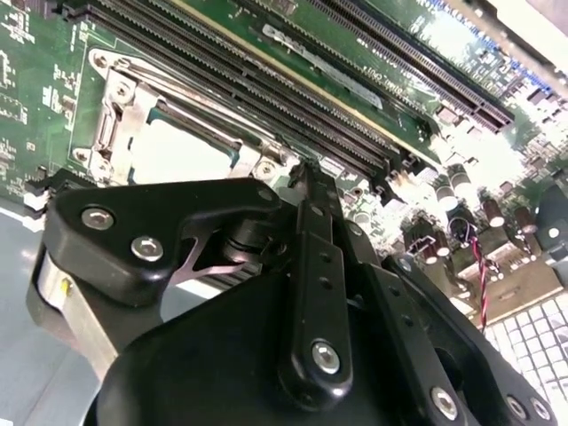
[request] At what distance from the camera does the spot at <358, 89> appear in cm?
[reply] around 12.2 cm
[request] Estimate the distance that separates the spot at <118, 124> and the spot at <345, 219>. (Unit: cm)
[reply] around 10.9 cm
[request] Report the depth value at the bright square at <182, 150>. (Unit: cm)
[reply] around 15.9 cm
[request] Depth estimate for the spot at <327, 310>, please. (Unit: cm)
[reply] around 7.7 cm
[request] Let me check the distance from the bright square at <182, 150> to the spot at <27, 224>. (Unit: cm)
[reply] around 10.9 cm
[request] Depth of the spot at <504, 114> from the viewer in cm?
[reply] around 12.8 cm
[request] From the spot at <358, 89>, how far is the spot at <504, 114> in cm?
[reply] around 5.6 cm
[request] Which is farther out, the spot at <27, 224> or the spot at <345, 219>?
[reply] the spot at <27, 224>
